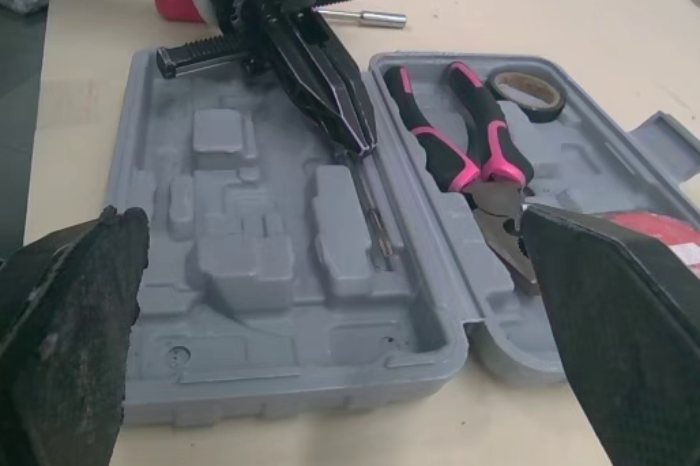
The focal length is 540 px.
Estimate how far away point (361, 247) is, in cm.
20.0
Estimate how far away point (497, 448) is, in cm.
16.2
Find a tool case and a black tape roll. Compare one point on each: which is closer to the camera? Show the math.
Tool case: pixel (274, 318), depth ~ 17.8 cm
Black tape roll: pixel (507, 82), depth ~ 31.1 cm
Comparison: 17.8 < 31.1
Answer: tool case
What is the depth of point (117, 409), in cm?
7.9
